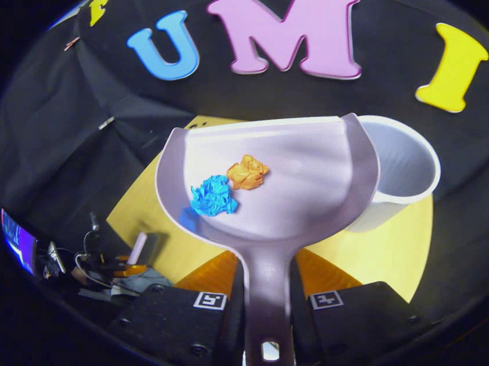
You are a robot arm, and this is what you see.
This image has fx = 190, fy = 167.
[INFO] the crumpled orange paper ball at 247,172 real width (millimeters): 40
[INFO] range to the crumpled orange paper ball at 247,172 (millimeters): 177
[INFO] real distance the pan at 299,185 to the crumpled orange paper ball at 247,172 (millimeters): 51
